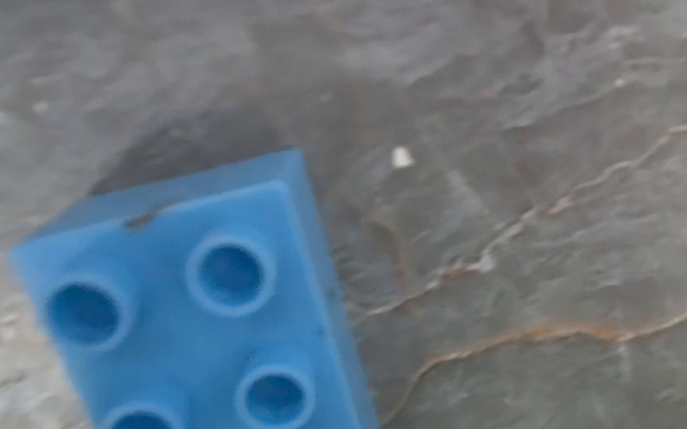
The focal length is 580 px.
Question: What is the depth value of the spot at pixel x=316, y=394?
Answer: 7.8 centimetres

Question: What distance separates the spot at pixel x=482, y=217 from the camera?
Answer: 9.2 centimetres

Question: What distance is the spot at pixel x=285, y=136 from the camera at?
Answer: 9.0 centimetres

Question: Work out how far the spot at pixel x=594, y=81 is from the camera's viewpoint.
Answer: 8.5 centimetres

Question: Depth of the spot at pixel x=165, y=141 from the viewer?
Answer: 9.1 centimetres

